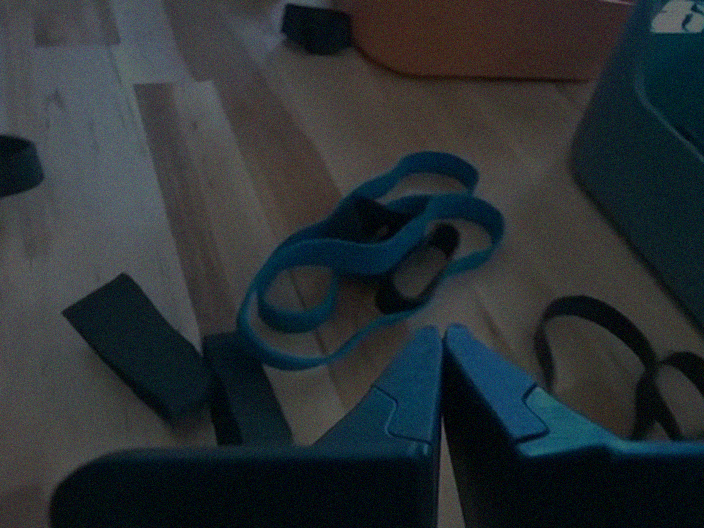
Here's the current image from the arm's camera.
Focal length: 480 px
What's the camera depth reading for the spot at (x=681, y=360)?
22.5 cm.
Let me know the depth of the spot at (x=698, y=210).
22.5 cm.
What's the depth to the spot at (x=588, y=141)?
28.9 cm.
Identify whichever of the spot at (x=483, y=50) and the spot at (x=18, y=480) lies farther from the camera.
The spot at (x=483, y=50).
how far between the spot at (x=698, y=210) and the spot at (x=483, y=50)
18.3 cm.
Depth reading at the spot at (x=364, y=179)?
27.3 cm.
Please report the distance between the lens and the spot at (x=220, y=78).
30.3 cm.
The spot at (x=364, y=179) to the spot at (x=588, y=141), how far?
14.7 cm.
